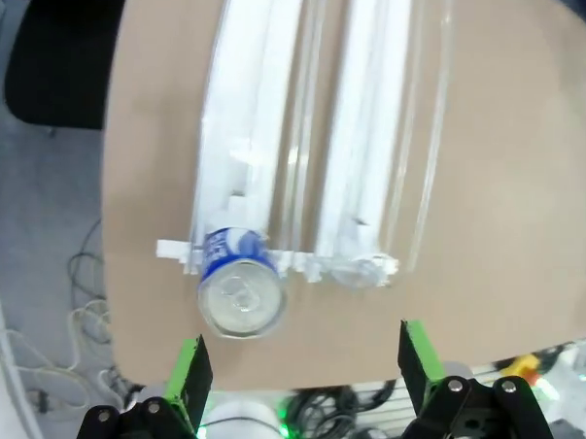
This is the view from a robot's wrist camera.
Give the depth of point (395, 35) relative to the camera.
Around 323 mm.
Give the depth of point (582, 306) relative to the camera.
Around 508 mm.
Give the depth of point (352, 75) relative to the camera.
Around 322 mm.
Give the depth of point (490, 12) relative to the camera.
Around 344 mm.
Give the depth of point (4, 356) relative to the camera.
Around 1118 mm.
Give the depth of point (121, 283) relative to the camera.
Around 320 mm.
